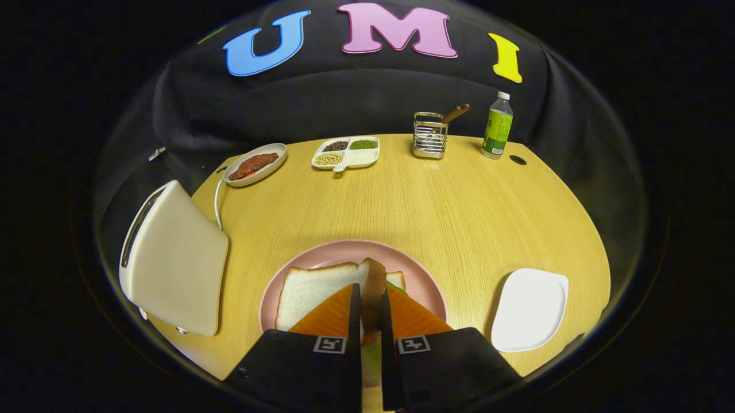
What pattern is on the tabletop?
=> wood grain
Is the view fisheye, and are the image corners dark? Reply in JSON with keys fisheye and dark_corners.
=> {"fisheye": true, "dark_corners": true}
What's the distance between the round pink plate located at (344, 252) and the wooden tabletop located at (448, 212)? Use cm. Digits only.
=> 17.7
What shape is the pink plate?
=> round
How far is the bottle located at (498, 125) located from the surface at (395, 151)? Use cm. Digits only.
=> 27.1
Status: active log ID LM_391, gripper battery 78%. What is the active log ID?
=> The active log ID is LM_391.
